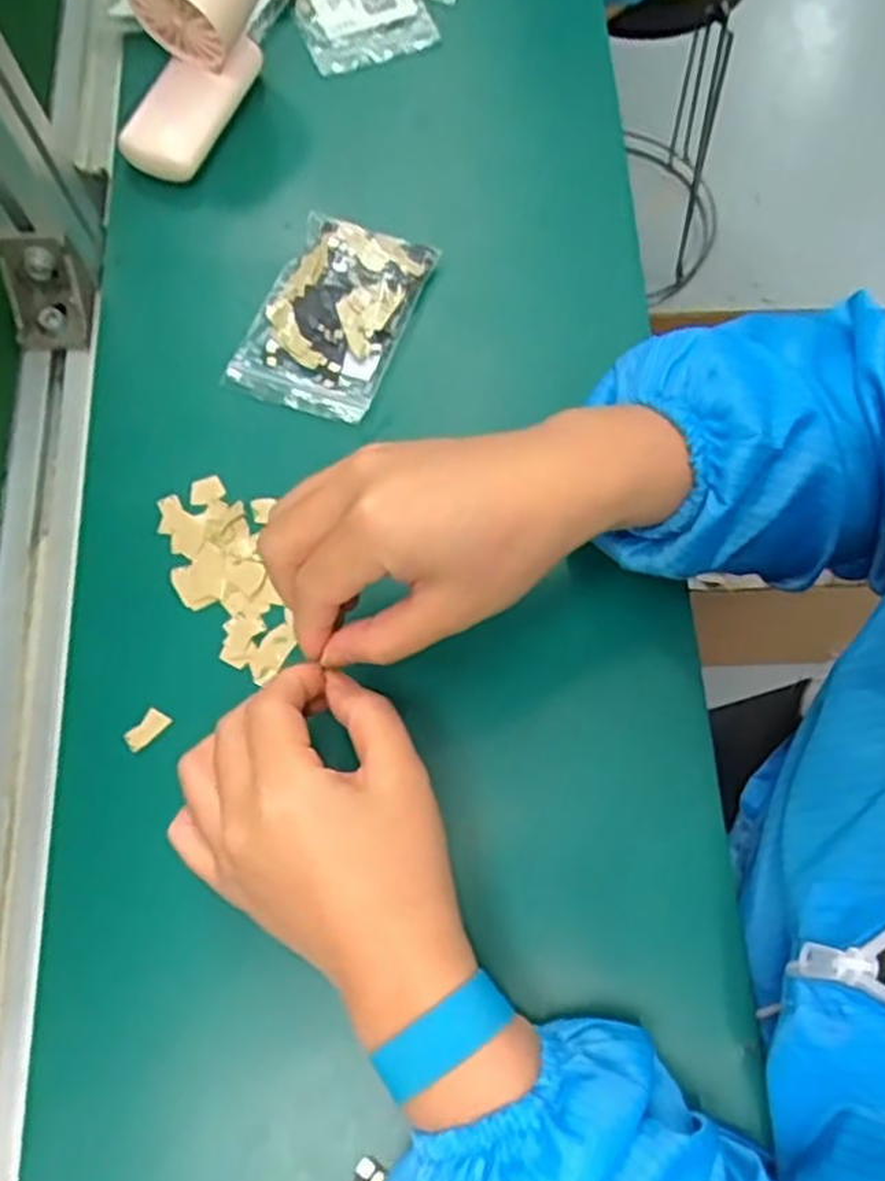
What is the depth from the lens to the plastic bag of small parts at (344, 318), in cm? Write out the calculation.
Edges: (370, 229), (286, 407)
True span across the view ≈ 10.5 cm
Span in the image = √((370 - 286)² + (407 - 229)²) = 197 px
Focal length ≈ 870 px
Depth = focal length × true span / span in the image = 870 × 10.5 / 197 = 46.4 cm
